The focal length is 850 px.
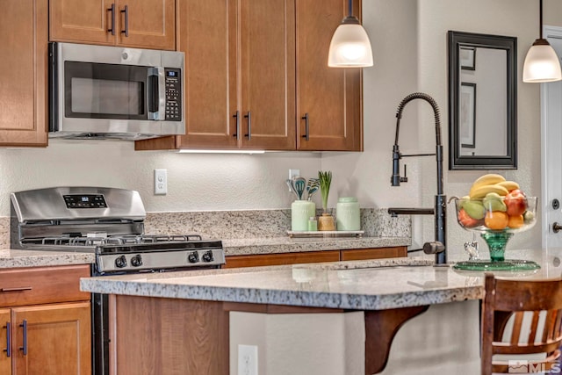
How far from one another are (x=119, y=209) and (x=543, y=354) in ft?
7.79

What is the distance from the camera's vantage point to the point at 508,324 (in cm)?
228

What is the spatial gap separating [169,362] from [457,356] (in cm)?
76

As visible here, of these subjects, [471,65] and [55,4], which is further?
[471,65]

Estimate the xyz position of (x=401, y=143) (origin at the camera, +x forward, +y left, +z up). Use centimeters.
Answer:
(448, -64, 23)

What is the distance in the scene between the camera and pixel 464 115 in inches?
177

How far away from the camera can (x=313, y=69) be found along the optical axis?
4.47 m

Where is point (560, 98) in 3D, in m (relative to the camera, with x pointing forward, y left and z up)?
(4.96, -1.63, 0.52)

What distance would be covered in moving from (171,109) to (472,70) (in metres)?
1.64

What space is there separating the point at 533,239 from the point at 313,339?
3.14 m

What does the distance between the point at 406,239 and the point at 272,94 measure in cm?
101

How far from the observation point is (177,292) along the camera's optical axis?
205 centimetres

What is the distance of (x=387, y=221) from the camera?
4.49 metres

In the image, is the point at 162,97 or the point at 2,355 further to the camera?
the point at 162,97

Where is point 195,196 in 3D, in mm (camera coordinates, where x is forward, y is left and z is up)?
(4457, 449, -46)

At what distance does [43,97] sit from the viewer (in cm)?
369

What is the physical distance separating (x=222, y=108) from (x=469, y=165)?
1347 millimetres

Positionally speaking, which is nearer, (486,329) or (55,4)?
(486,329)

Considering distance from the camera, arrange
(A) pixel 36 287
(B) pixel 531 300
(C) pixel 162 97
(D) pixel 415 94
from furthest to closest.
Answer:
(C) pixel 162 97 > (A) pixel 36 287 > (D) pixel 415 94 > (B) pixel 531 300

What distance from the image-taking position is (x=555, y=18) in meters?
4.96

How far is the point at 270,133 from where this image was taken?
14.2 ft

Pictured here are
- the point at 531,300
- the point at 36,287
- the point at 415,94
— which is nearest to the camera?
the point at 531,300

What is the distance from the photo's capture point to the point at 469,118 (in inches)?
177
